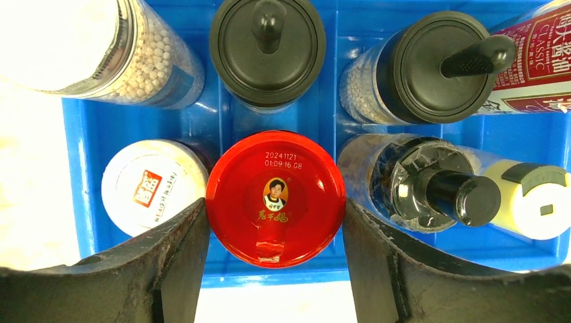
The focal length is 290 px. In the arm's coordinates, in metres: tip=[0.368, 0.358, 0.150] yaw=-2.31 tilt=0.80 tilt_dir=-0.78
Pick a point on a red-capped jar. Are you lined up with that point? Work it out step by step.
Red-capped jar: pixel (276, 188)
Spot straight below the gripper: (277, 203)
Error right in the picture: about -0.001 m
Error up in the picture: about 0.010 m
Picture right, in the arm's axes = (cos(yaw), sin(yaw)) = (cos(-2.31), sin(-2.31)) = (-0.674, -0.739)
Picture up, in the arm's axes = (-sin(yaw), cos(yaw)) = (0.739, -0.674)
Move = error right * picture right + error up * picture up = -0.001 * (-0.674, -0.739) + 0.010 * (0.739, -0.674) = (0.008, -0.006) m
New position = tip + move = (0.368, 0.358) + (0.008, -0.006) = (0.376, 0.352) m
Length of the move = sqrt(0.008^2 + (-0.006)^2) = 0.010 m
Lined up (within 0.02 m)? 0.010 < 0.02, so yes
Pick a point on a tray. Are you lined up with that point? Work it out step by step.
Tray: pixel (530, 138)
Spot straight below the gripper: (277, 203)
Error right in the picture: about 0.205 m
Error up in the picture: about 0.037 m
Picture right, in the arm's axes = (cos(yaw), sin(yaw)) = (cos(-2.31), sin(-2.31)) = (-0.674, -0.739)
Picture up, in the arm's axes = (-sin(yaw), cos(yaw)) = (0.739, -0.674)
Move = error right * picture right + error up * picture up = 0.205 * (-0.674, -0.739) + 0.037 * (0.739, -0.674) = (-0.111, -0.176) m
New position = tip + move = (0.368, 0.358) + (-0.111, -0.176) = (0.257, 0.182) m
Length of the move = sqrt((-0.111)^2 + (-0.176)^2) = 0.208 m
Lined up (within 0.02 m)? 0.208 >= 0.02, so no
